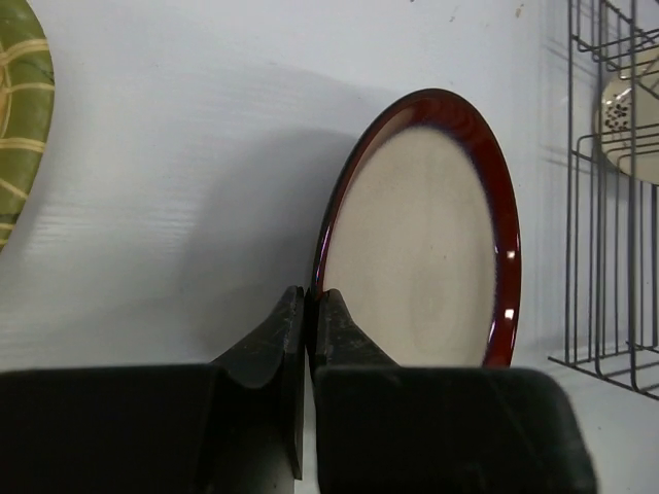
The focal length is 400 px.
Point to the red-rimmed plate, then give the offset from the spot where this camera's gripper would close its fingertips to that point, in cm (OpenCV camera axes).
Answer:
[422,242], offset (5.1, -2.2, 5.2)

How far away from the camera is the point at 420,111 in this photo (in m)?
0.178

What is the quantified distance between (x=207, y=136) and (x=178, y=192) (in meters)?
0.032

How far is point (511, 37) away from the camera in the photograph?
1.144ft

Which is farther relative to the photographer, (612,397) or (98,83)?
(612,397)

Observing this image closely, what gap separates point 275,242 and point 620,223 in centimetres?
43.8

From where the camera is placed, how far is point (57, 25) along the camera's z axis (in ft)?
0.540

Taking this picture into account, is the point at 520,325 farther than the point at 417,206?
Yes

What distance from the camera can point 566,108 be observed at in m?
0.400

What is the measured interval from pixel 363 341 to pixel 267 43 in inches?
7.38

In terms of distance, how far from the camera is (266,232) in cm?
21.5

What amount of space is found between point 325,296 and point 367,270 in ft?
0.140

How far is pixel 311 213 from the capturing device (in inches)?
9.09

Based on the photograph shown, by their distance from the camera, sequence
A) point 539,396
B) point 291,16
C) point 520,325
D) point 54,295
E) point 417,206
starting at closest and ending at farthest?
point 539,396 < point 54,295 < point 417,206 < point 291,16 < point 520,325

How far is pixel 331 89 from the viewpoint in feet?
0.788

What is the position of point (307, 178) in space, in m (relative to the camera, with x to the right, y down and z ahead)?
(-0.014, -0.042, 0.230)

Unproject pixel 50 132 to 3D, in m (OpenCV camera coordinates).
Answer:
(-0.115, -0.049, 0.162)

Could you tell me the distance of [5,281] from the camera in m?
0.154
